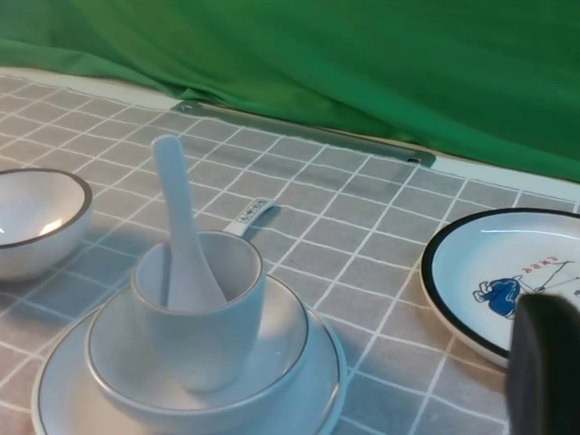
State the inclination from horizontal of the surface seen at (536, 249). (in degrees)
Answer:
6 deg
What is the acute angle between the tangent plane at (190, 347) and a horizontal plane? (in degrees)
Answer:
80 deg
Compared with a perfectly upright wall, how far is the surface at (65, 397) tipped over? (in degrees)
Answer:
75 deg
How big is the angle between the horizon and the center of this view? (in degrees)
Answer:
33 deg
